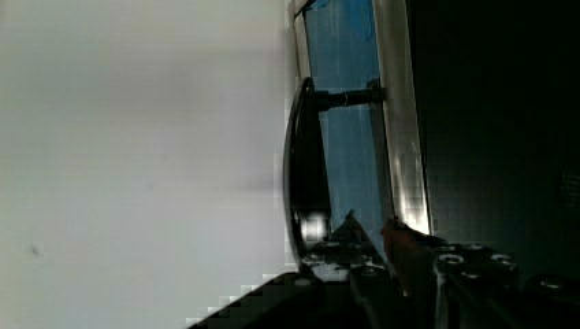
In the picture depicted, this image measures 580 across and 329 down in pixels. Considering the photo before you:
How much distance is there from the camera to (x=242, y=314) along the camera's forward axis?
0.297 feet

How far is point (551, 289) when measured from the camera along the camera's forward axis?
0.349 feet
